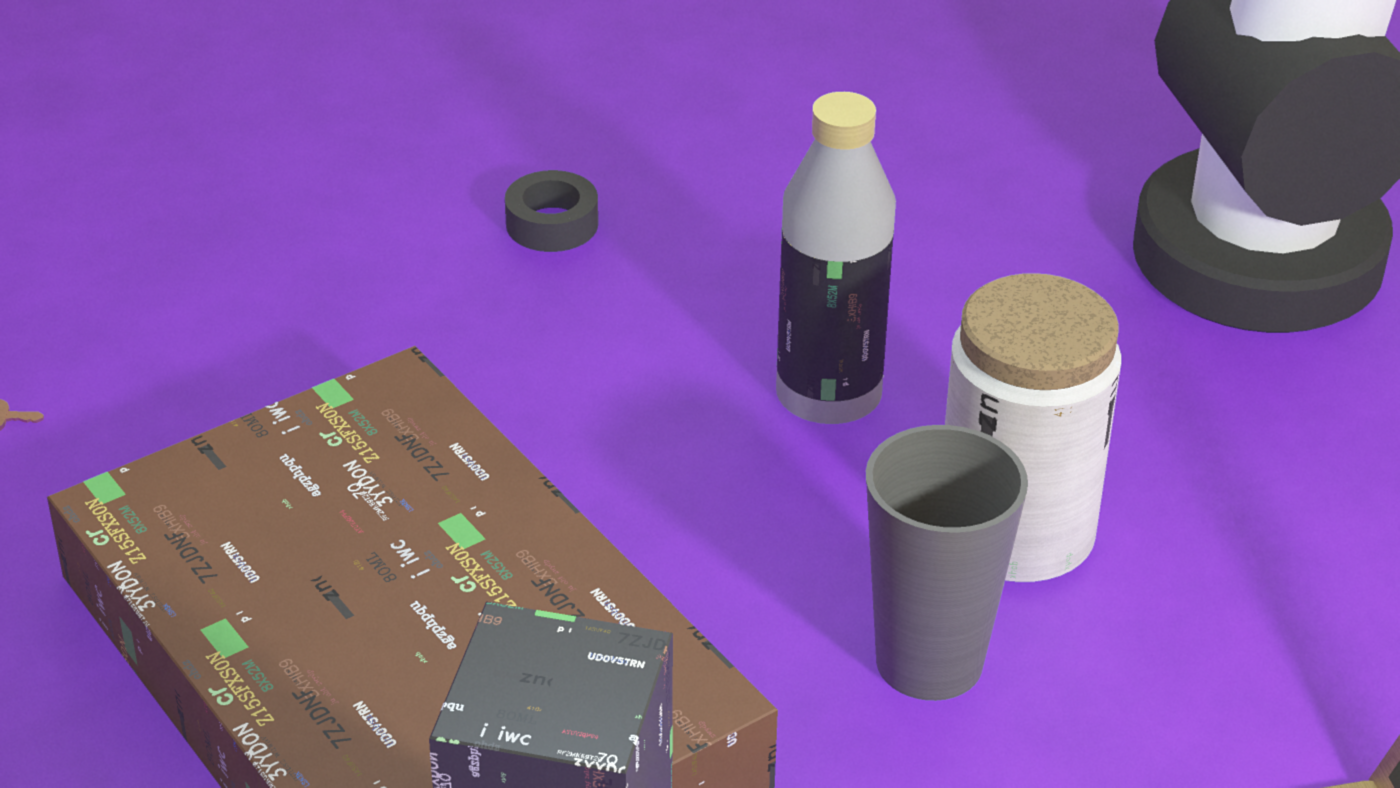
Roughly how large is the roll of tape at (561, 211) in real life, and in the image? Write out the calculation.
True size ≈ 5.1 cm
Edge pixels: (505, 211), (597, 211)
Size in pixels = 597 - 505 = 92 px
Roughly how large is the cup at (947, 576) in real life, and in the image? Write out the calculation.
True size ≈ 12.6 cm
Edge pixels: (947, 425), (947, 699)
Size in pixels = 699 - 425 = 274 px
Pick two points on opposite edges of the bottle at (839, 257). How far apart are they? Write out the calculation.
True size ≈ 5.4 cm
Edge pixels: (781, 254), (891, 261)
Size in pixels = sqrt((891 - 781)^2 + (261 - 254)^2) = 110 px
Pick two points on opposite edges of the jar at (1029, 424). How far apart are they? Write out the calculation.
True size ≈ 14.7 cm
Edge pixels: (1014, 581), (1044, 274)
Size in pixels = sqrt((1044 - 1014)^2 + (581 - 274)^2) = 308 px
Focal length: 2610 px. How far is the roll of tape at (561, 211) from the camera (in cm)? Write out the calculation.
Depth = focal length * true size / size in pixels = 2610 * 5.1 / 92 = 144.7 cm
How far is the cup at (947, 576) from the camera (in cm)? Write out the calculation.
Depth = focal length * true size / size in pixels = 2610 * 12.6 / 274 = 120.0 cm
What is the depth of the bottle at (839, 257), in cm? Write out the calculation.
Depth = focal length * true size / size in pixels = 2610 * 5.4 / 110 = 128.1 cm
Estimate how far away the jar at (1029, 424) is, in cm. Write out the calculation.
Depth = focal length * true size / size in pixels = 2610 * 14.7 / 308 = 124.6 cm
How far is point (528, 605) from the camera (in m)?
1.15
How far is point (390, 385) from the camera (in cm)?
127.0
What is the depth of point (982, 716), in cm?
117.7
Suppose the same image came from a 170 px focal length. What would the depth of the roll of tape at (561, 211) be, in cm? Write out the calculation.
Depth = focal length * true size / size in pixels = 170 * 5.1 / 92 = 9.4 cm
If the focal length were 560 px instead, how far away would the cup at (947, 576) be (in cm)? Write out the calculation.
Depth = focal length * true size / size in pixels = 560 * 12.6 / 274 = 25.8 cm
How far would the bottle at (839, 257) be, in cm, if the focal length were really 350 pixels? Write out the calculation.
Depth = focal length * true size / size in pixels = 350 * 5.4 / 110 = 17.2 cm
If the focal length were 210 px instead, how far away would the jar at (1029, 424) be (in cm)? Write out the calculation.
Depth = focal length * true size / size in pixels = 210 * 14.7 / 308 = 10.0 cm
